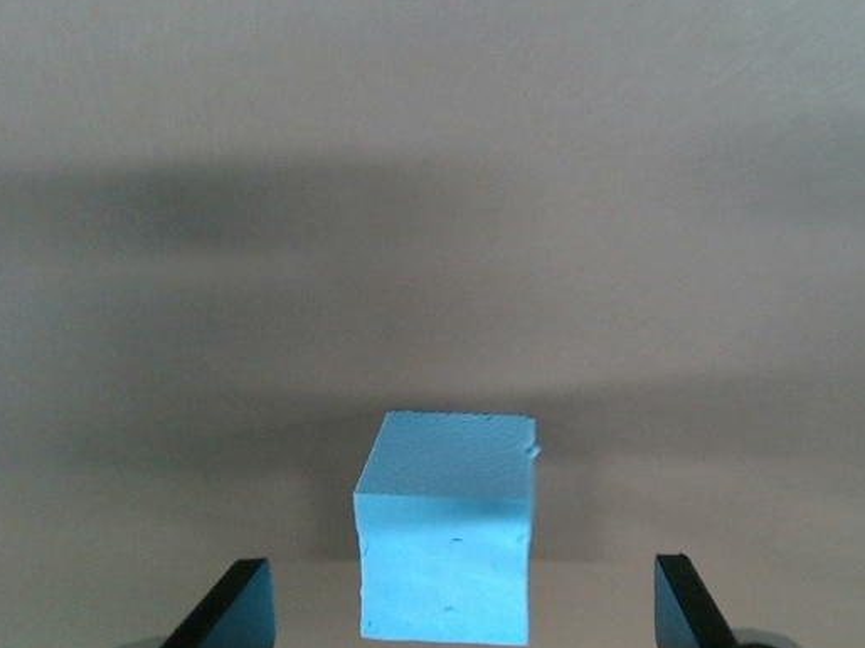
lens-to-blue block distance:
21.2 cm.
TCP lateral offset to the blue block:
0.9 cm left.
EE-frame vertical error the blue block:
0.3 cm up.
